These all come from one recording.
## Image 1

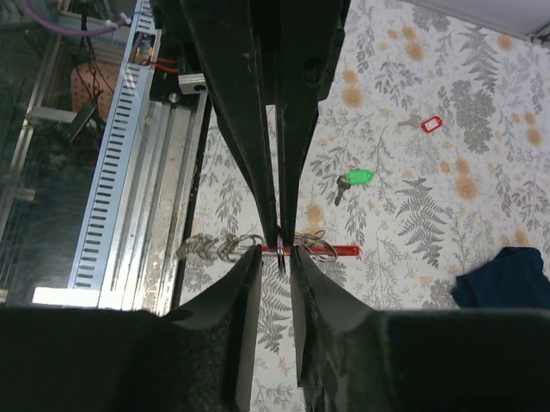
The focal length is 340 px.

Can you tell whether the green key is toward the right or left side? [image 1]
right
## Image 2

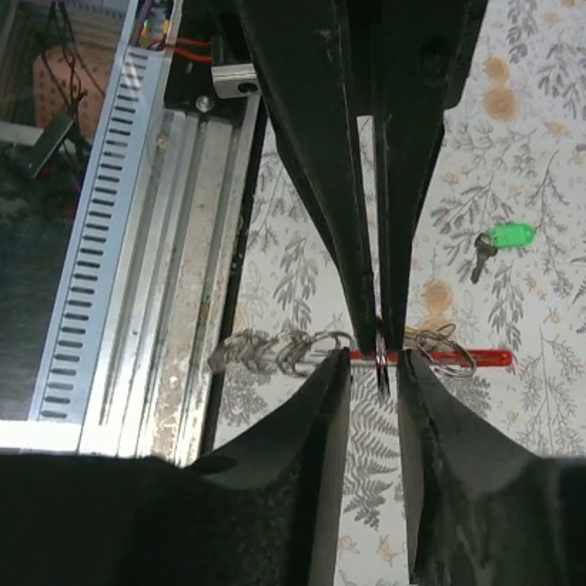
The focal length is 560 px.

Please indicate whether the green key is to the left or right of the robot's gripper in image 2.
right
